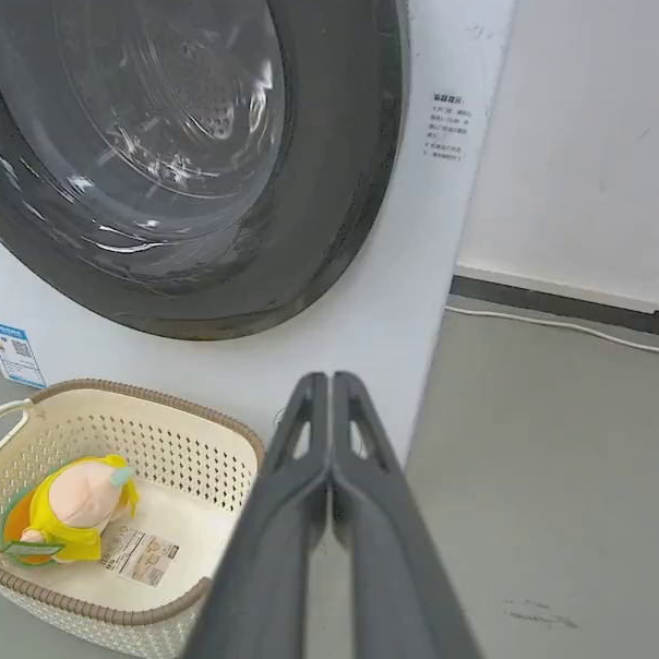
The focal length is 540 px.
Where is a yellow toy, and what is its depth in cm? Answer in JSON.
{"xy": [84, 494], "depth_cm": 52.8}
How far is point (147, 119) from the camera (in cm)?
51.7
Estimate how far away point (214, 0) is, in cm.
43.0
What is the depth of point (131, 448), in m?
0.67
